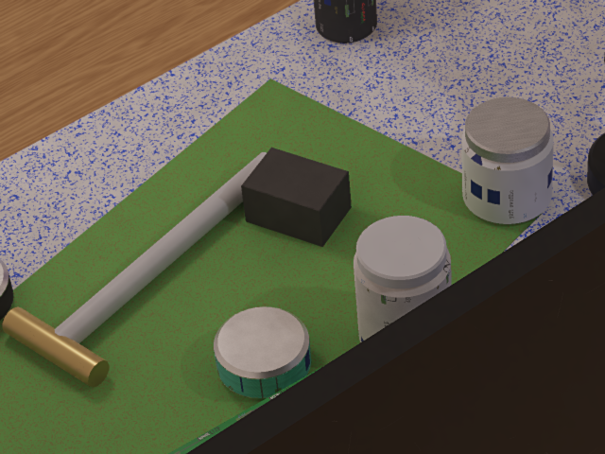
[INFO] the box at (297, 197) camera depth: 6 ft
[INFO] the jar at (397, 270) observed depth: 5 ft
[INFO] the can at (262, 352) range from camera: 6 ft
[INFO] the surface at (267, 375) z distance from camera: 5 ft
[INFO] the surface at (156, 87) vs the surface at (250, 370) depth delta: 1 ft
